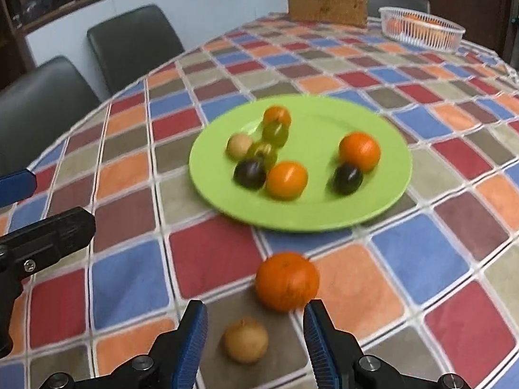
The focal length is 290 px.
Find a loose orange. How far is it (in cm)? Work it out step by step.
Location: (286, 281)
Endpoints: (254, 282), (320, 282)
Apparent span = 320 - 254 = 66 px
Real span ≈ 4.1 cm
Depth = focal length × real span / apparent span = 290 × 4.1 / 66 = 18.0 cm
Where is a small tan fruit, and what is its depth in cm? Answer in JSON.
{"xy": [245, 340], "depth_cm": 15.9}
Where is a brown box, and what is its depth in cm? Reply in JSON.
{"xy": [327, 7], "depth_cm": 69.4}
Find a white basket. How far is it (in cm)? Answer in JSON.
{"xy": [422, 28], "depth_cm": 54.0}
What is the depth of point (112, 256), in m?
0.236
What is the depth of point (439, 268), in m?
0.194
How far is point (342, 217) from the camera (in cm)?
21.3
